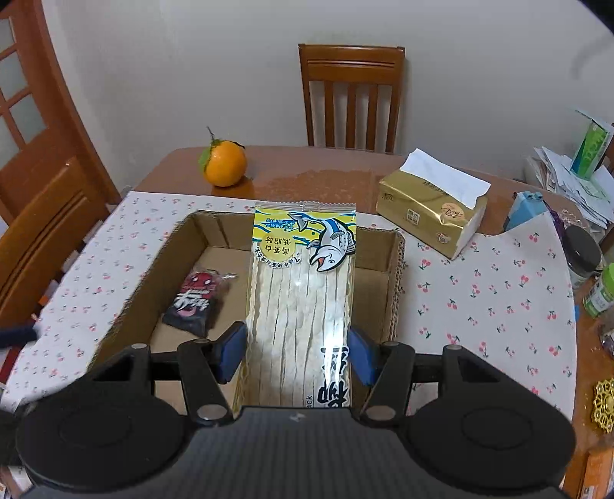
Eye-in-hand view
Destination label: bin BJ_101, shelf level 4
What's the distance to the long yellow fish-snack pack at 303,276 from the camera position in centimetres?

14.7

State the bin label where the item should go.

The item should go in bin BJ_101.

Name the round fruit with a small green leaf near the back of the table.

an orange

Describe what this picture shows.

A black gripper with blue fingertips is at work over an open cardboard box on a table partly covered with a floral cloth, with a wooden chair behind it.

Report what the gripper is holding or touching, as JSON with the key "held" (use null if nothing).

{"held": "long clear snack pack with a yellow top and a cartoon fish"}

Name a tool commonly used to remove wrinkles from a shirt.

a clothes iron

